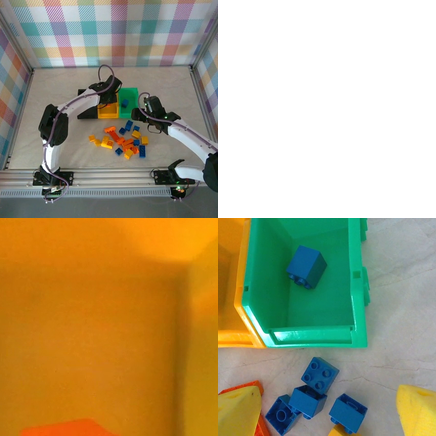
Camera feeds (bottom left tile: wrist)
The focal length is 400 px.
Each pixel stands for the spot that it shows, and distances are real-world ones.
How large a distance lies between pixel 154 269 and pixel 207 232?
42mm

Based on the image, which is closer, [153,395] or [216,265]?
[216,265]

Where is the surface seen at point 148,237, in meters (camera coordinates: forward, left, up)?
(0.159, -0.016, 0.035)

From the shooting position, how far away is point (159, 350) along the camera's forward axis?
0.203 metres

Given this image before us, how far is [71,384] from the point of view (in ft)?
0.643

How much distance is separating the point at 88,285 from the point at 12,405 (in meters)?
0.070

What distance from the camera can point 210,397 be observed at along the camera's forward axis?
151 mm

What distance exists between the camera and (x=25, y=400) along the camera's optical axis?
19.2 cm

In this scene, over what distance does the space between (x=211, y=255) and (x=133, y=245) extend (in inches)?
1.23

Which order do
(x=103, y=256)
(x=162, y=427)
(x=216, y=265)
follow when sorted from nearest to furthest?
(x=216, y=265) → (x=103, y=256) → (x=162, y=427)

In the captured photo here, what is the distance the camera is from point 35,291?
201 millimetres

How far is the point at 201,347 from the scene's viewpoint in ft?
0.542

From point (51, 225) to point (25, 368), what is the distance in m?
0.076

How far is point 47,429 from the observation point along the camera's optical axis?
9.9 cm

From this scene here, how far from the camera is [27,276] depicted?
198mm

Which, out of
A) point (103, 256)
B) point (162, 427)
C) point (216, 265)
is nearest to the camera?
point (216, 265)

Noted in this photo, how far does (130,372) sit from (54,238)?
77mm

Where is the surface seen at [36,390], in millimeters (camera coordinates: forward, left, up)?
(193, 35, -31)

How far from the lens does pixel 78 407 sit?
0.639ft

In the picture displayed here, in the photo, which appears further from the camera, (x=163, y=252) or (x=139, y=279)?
(x=139, y=279)

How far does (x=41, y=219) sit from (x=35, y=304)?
6.3cm

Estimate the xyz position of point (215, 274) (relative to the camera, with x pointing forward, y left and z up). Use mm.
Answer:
(156, -41, 20)
